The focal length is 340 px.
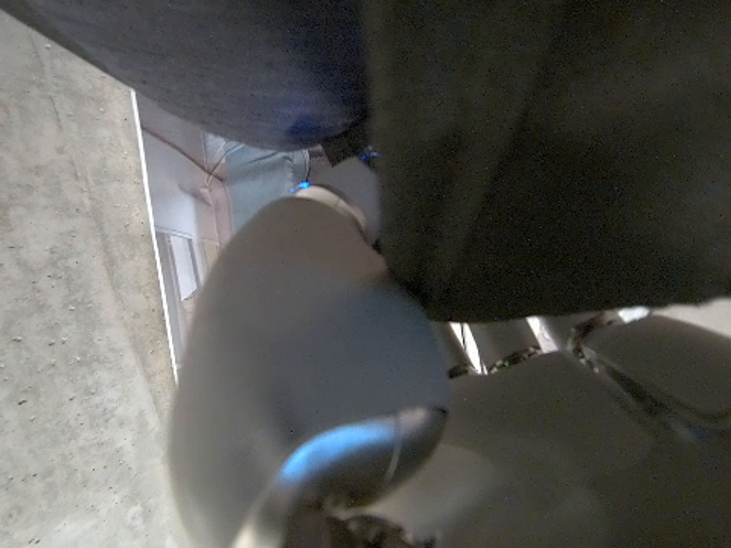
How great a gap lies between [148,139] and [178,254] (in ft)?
0.619

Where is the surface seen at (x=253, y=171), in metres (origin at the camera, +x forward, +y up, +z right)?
(0.603, 0.164, -0.196)

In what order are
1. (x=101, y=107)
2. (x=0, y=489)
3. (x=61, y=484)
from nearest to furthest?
(x=0, y=489) < (x=61, y=484) < (x=101, y=107)

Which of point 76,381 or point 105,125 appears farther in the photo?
point 105,125

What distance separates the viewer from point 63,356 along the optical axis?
0.604 metres

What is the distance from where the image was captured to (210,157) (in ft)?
2.215

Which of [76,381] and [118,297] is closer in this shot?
[76,381]

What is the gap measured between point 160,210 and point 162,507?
596 millimetres

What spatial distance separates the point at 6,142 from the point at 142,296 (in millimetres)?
304

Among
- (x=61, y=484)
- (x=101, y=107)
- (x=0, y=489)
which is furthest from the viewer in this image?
(x=101, y=107)

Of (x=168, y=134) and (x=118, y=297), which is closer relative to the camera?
(x=168, y=134)

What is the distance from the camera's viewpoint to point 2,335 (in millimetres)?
544

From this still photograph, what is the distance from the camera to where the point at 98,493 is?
635mm

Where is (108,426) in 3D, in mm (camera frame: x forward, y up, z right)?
(656, -278, -504)

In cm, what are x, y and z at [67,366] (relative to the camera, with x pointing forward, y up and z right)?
(60.8, -15.4, -53.7)

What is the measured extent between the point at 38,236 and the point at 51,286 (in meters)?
0.080

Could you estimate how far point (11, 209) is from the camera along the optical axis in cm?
56.1

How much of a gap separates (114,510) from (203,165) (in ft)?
2.147

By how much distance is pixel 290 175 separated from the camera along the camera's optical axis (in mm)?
543

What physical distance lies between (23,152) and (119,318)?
296 mm

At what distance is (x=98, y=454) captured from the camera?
0.638 m

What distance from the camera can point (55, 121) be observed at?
0.613 m

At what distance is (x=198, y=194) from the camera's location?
0.673 meters
